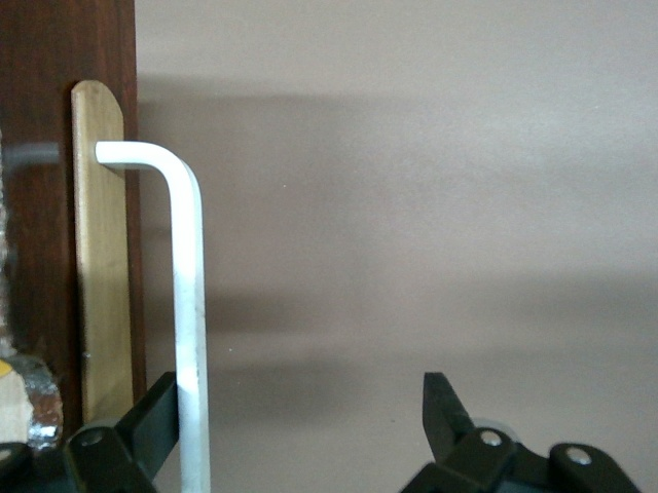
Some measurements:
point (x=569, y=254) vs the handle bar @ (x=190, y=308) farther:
Point (x=569, y=254)
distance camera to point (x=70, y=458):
10 cm
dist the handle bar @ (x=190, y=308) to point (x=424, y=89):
23 cm
